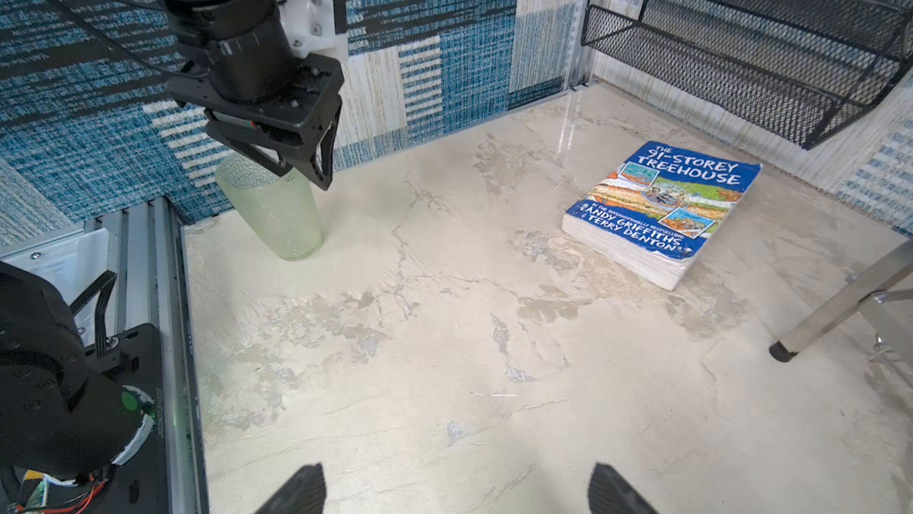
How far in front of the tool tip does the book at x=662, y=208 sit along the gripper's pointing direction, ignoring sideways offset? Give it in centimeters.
30.5cm
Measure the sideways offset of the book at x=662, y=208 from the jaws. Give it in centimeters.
22.9cm to the right
